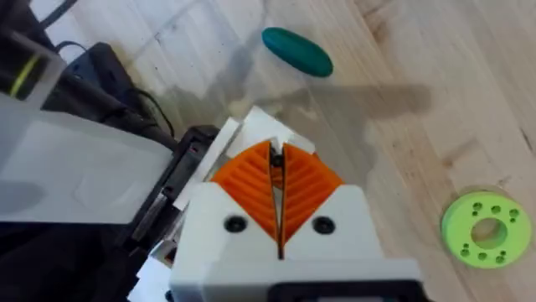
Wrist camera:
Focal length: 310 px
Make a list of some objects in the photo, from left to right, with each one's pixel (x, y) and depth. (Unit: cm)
- dark green oval object: [302, 54], 34.0 cm
- lime green plastic disc: [512, 235], 34.3 cm

